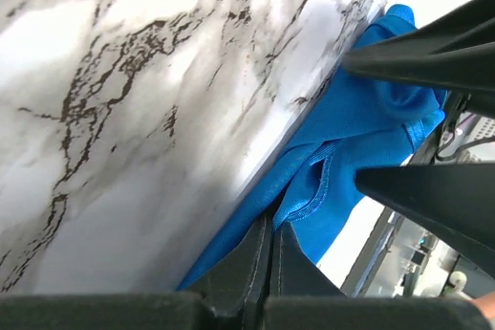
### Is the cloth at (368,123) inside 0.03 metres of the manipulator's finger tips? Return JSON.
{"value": false}

